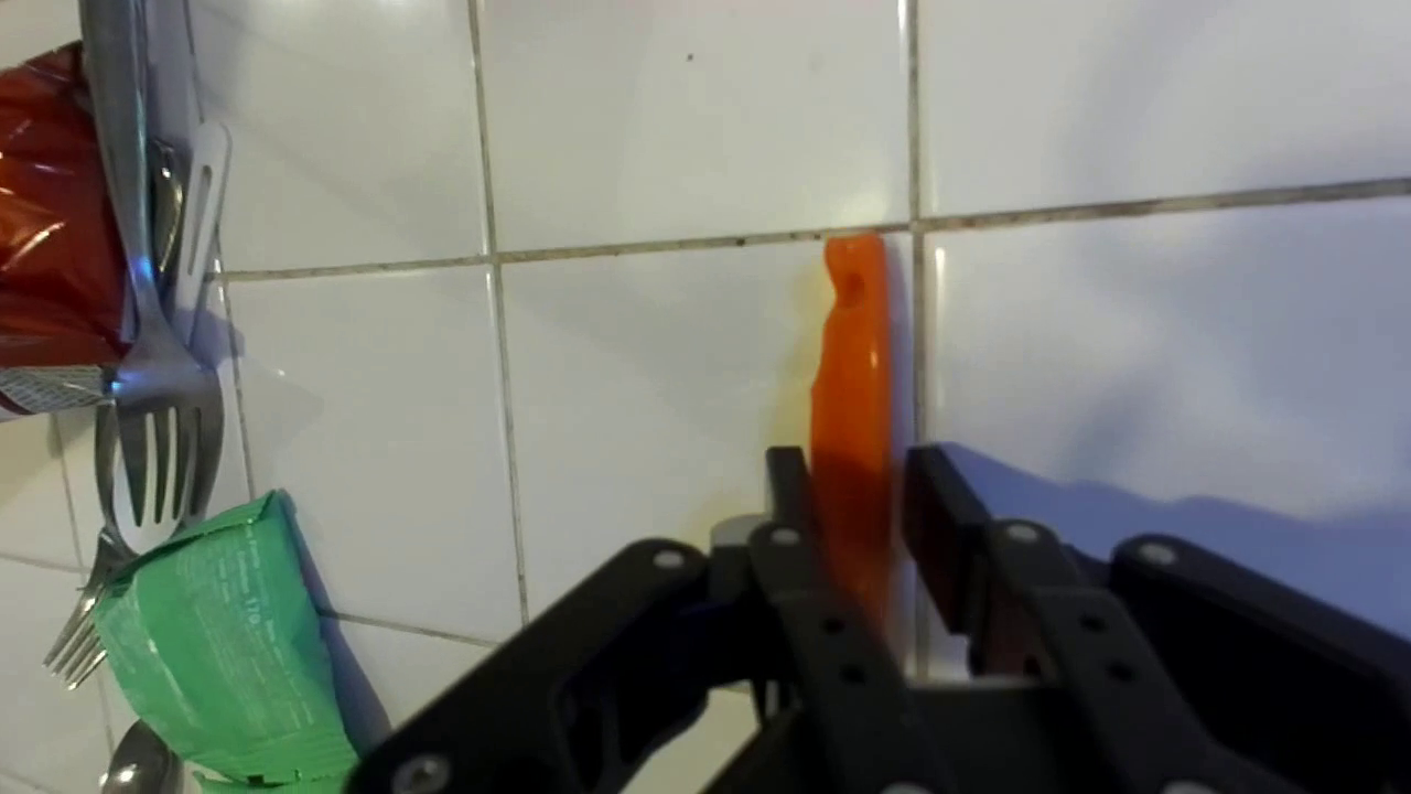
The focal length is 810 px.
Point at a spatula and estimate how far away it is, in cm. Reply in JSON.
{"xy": [854, 379], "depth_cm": 16.5}
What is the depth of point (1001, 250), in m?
0.17
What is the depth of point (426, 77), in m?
0.22
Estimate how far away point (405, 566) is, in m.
0.25
